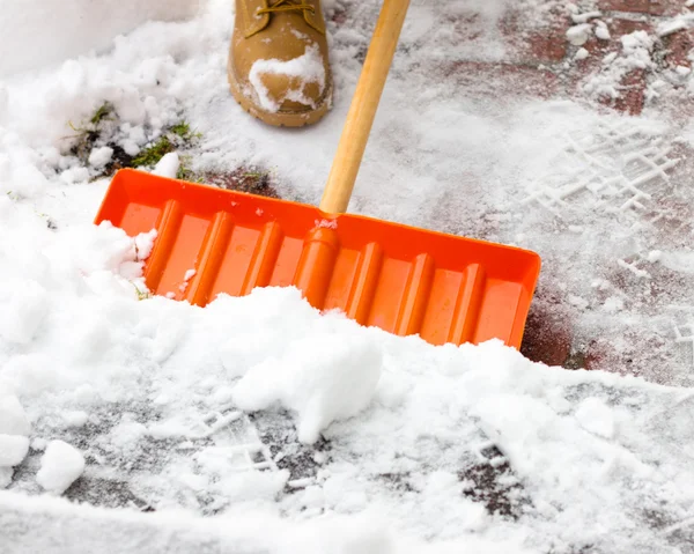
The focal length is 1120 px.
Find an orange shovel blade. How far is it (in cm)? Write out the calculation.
Location: (324, 259)
Endpoints: (98, 214), (529, 304)
Size in the image = sqrt((529 - 98)**2 + (304 - 214)**2) = 440 px
True size ~ 46.7 cm
Depth = focal length * true size / size in the image = 1120 * 46.7 / 440 = 118.9 cm
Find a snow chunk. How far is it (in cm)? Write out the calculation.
Location: (316, 381)
Endpoints: (235, 400), (382, 364)
Size in the image = sqrt((382 - 235)**2 + (400 - 364)**2) = 151 px
True size ~ 13.2 cm
Depth = focal length * true size / size in the image = 1120 * 13.2 / 151 = 97.9 cm
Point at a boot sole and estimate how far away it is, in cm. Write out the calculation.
Location: (280, 115)
Endpoints: (231, 94), (322, 118)
Size in the image = sqrt((322 - 231)**2 + (118 - 94)**2) = 94 px
True size ~ 11.1 cm
Depth = focal length * true size / size in the image = 1120 * 11.1 / 94 = 132.3 cm
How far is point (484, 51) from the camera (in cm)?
142.7
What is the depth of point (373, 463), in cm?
96.3
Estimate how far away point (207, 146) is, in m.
1.336
